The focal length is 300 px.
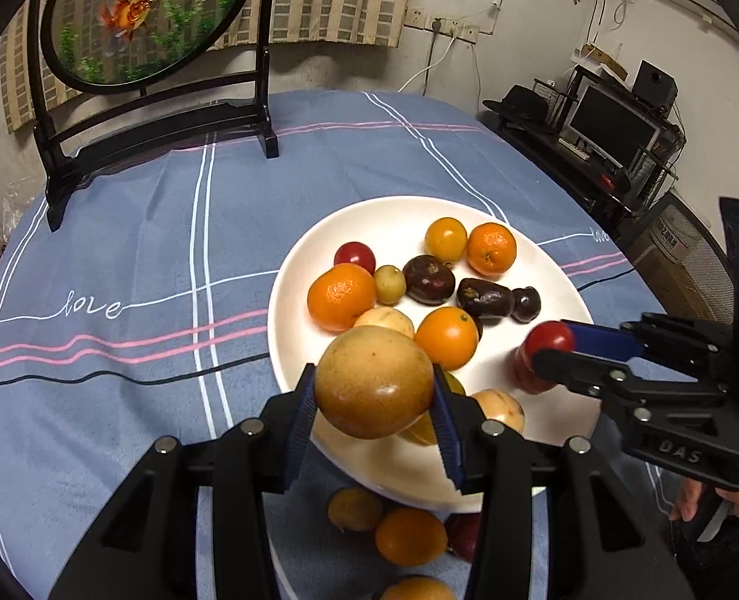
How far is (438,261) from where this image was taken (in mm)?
232

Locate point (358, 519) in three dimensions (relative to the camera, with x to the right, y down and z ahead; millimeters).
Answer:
(-6, 112, 124)

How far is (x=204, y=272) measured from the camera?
0.219 metres

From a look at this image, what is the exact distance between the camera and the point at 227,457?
0.062 meters

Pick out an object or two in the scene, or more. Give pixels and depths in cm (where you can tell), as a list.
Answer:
- blue striped tablecloth [125, 256]: 21.2 cm
- large yellow-brown round fruit [374, 382]: 9.7 cm
- round goldfish panel [141, 26]
- white plate [312, 246]: 21.4 cm

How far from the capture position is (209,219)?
25.6 centimetres

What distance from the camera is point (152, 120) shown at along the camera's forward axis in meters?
0.279

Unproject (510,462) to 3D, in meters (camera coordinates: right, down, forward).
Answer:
(0.035, 0.041, 0.061)

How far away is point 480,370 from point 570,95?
1.593m

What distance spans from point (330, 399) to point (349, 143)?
0.371m

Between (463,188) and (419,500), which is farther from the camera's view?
(463,188)

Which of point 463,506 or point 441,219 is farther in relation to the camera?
point 441,219

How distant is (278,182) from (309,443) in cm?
27.3

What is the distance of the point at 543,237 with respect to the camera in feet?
1.010

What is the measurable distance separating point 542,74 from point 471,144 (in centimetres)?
122.8

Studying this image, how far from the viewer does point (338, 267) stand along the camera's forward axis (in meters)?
0.181

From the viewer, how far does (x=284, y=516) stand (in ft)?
0.429

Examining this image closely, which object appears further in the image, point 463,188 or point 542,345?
point 463,188
